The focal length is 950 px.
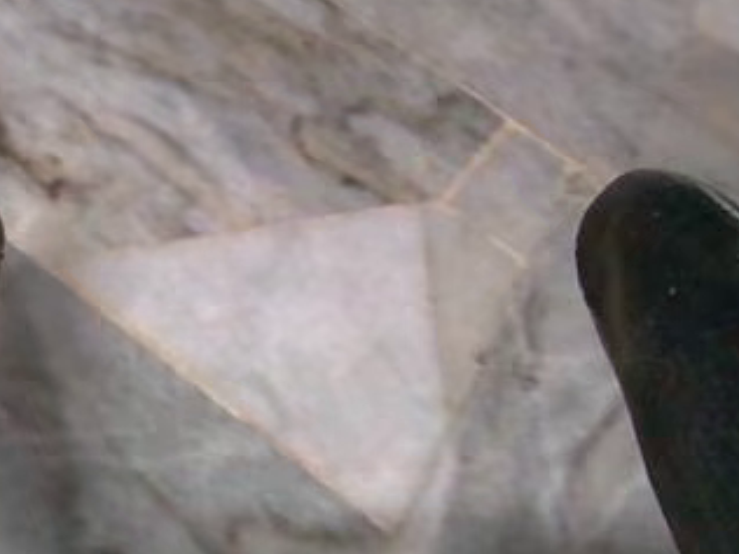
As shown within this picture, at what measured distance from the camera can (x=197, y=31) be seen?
73.3cm

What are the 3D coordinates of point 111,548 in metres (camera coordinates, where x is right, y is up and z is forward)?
(-0.176, -0.184, 0.646)

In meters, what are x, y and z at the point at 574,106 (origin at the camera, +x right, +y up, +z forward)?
(0.163, 0.138, 0.780)

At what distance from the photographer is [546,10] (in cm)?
79.4

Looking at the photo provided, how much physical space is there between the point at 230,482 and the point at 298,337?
112 mm

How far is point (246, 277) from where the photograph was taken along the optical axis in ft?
2.296

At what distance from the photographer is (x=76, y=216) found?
68.7 centimetres

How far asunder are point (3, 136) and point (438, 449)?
15.63 inches

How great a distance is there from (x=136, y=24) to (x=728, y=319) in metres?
0.711

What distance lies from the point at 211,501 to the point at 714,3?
58.4 cm

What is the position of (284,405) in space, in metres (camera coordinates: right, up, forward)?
(-0.062, -0.092, 0.686)

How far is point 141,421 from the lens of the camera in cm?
66.5

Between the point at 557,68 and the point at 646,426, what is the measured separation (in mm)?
725

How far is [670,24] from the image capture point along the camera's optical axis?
0.817m

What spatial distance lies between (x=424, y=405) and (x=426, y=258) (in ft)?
0.357

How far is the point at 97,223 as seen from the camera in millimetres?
688

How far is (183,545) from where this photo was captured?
0.655m

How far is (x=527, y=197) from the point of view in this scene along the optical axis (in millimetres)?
754
